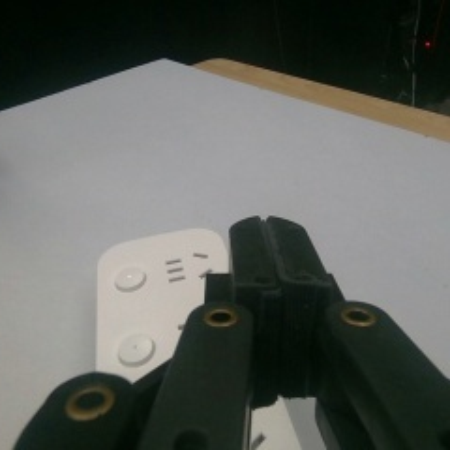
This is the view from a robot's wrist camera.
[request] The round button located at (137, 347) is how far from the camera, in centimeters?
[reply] 16.9
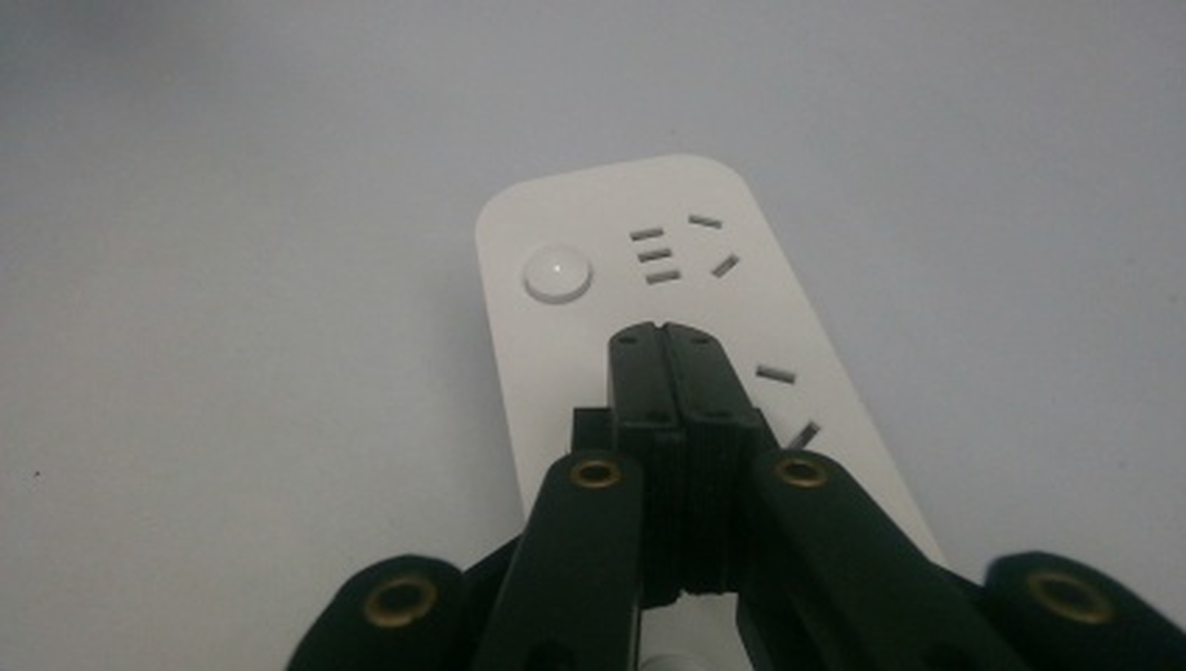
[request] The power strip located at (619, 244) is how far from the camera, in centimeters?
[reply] 14.3
